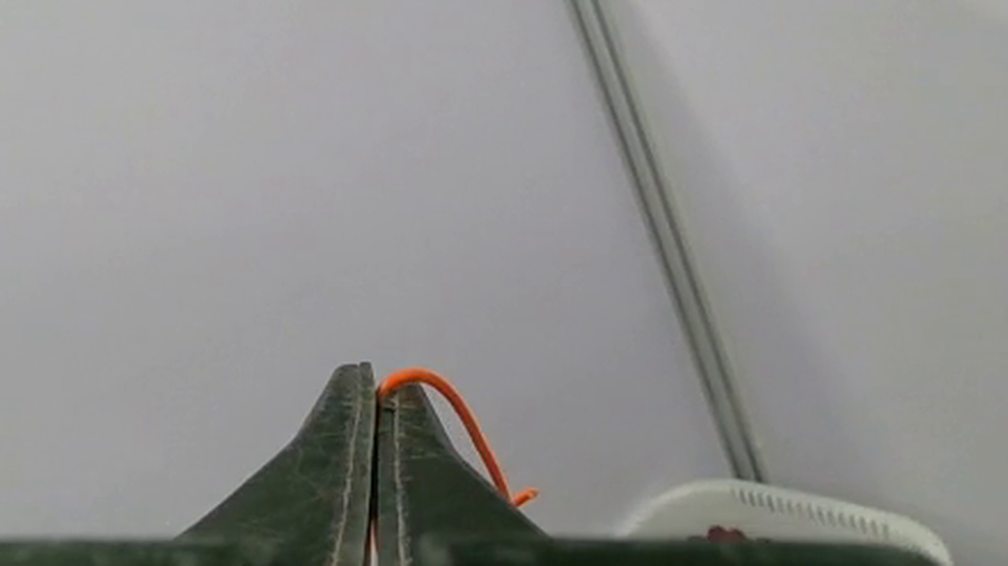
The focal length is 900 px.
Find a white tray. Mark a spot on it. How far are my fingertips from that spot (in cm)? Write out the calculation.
Where the fingertips would meet: at (376, 394), depth ≈ 14.9 cm
White tray: at (738, 505), depth ≈ 99.5 cm
Forward = object depth − fingertip depth = 99.5 − 14.9 = 84.6 cm
Right of the fingertips ≈ 38.8 cm
Down from the fingertips ≈ 22.7 cm
Distance = √(forward² + right² + down²) = √(84.6² + 38.8² + 22.7²) = 95.8 cm
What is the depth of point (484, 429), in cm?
94.1
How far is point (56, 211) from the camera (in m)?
0.755
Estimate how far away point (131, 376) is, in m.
0.789
